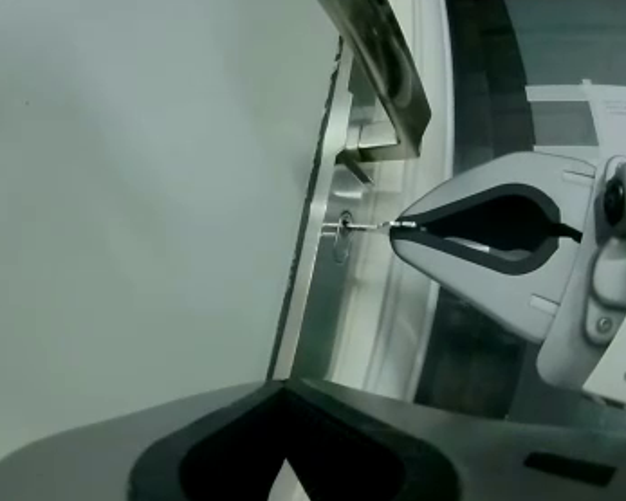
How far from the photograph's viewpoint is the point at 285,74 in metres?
0.15

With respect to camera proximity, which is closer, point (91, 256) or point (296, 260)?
point (91, 256)

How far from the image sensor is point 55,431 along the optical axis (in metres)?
0.06

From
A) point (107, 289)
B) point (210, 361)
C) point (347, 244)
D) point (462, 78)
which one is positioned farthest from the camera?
point (462, 78)

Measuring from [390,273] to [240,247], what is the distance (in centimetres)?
14.8

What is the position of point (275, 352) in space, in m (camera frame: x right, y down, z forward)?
(-0.024, 0.066, 0.167)

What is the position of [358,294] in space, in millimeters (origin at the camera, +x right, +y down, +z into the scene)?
(38, 37, 224)

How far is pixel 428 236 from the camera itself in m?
0.15

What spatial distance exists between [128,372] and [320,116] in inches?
7.59

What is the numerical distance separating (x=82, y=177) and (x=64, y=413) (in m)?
0.09

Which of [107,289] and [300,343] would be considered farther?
[300,343]

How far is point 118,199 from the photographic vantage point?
0.08 metres

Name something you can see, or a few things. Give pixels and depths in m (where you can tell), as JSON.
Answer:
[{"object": "key", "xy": [367, 227]}, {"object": "lock plate", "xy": [329, 247], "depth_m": 0.187}]

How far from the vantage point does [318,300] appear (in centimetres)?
18.3

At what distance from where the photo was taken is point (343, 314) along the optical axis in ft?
0.70

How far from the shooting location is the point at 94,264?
0.08 meters

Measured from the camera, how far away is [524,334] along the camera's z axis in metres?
0.11

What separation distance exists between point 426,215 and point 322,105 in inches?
4.24
